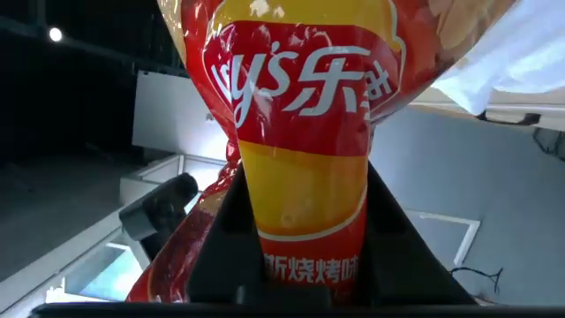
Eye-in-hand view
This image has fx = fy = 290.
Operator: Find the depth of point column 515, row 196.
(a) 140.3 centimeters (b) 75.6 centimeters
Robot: a
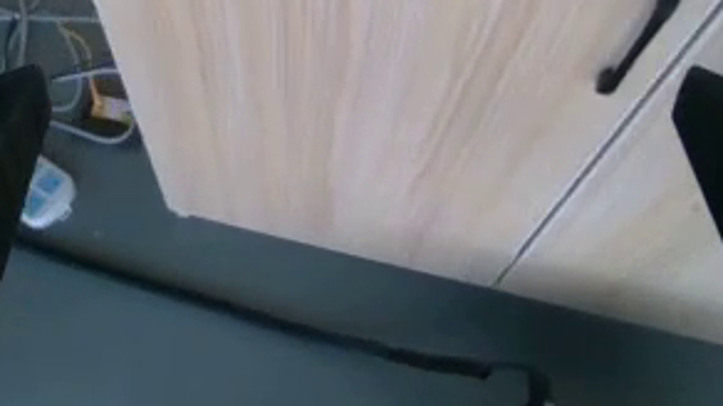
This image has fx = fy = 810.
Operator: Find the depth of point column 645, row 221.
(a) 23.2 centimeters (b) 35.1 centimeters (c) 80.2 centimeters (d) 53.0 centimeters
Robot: c
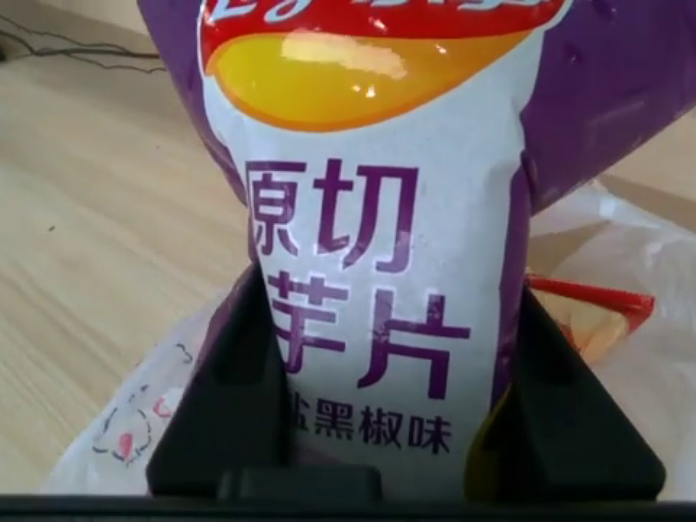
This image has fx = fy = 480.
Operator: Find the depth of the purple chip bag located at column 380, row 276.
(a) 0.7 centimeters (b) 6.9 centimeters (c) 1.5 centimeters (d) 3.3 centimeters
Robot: b
